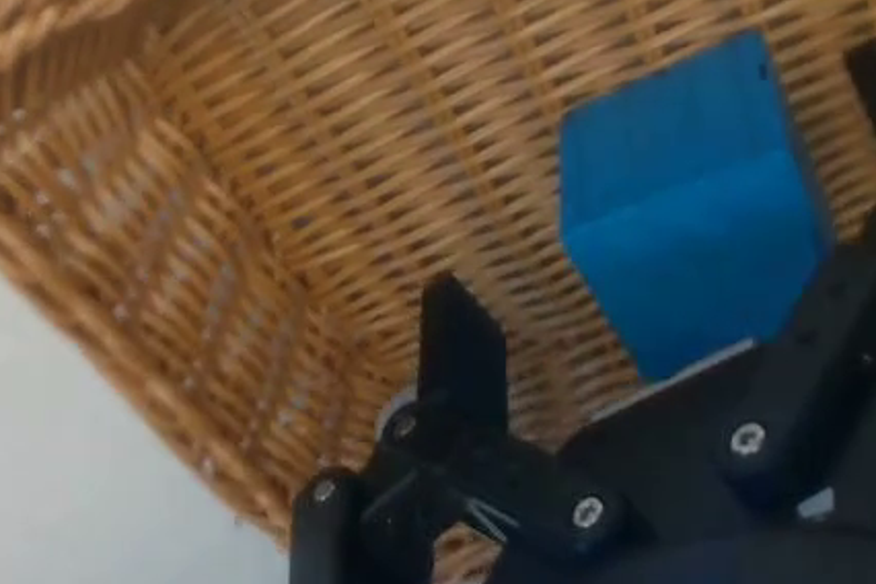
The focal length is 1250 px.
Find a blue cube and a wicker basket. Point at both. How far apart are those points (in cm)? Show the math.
Blue cube: at (696, 219), depth ≈ 24.9 cm
Wicker basket: at (266, 101), depth ≈ 30.2 cm
Gap across the image ≈ 10.2 cm
Depth gap = 30.2 − 24.9 = 5.3 cm
Distance = √(gap across the image² + depth gap²) = √(10.2² + 5.3²) = 11.5 cm
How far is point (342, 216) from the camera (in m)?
0.322
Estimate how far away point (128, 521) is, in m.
0.427
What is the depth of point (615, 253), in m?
0.257
